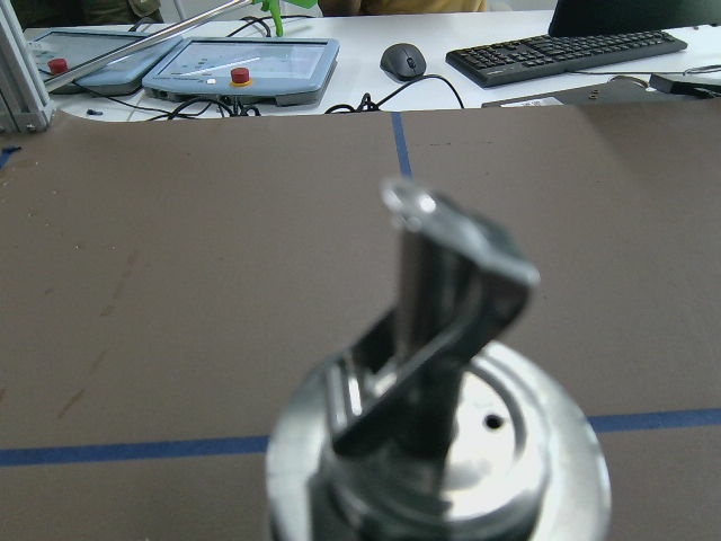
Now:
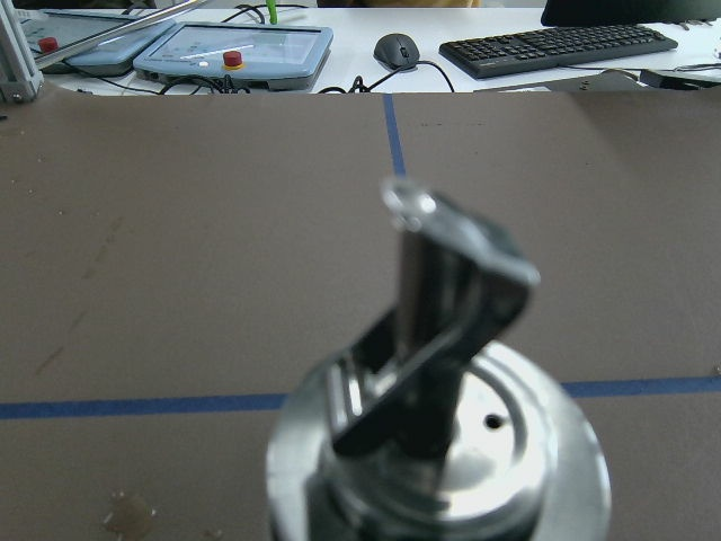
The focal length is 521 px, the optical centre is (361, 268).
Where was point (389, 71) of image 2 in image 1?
[396, 83]
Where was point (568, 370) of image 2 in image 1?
[585, 403]
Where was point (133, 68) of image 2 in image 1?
[142, 86]
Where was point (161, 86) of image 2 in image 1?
[171, 105]
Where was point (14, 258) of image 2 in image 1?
[33, 296]
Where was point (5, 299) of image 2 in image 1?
[26, 339]
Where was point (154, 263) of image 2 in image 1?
[171, 298]
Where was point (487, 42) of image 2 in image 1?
[493, 49]
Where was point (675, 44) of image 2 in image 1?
[684, 45]
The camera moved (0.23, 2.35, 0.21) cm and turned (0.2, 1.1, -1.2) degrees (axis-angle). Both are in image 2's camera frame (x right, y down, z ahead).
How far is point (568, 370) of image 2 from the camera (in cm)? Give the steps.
Match in image 1: (585, 403)
Lens distortion: small
With the camera's turn undone = (585, 403) rotated by (-0.2, -1.1, 1.2) degrees = (571, 408)
Disparity in y = 408 - 370 = 38 px
Pixels from centre = 408 - 268 = 140 px
Depth = (focal length * move down - pixels from centre * move ahead) / disparity = (521 * 2.35 - 140 * 0.21) / 38 = (1224.35 - 29.4) / 38 = 1194.95 / 38 = 31.4 cm
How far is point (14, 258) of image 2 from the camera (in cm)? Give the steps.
Match in image 1: (33, 296)
Lens distortion: small
With the camera's turn undone = (33, 296) rotated by (-0.2, -1.1, 1.2) degrees = (18, 291)
Disparity in y = 291 - 258 = 33 px
Pixels from centre = 291 - 268 = 23 px
Depth = (focal length * move down - pixels from centre * move ahead) / disparity = (521 * 2.35 - 23 * 0.21) / 33 = (1224.35 - 4.83) / 33 = 1219.52 / 33 = 37.0 cm
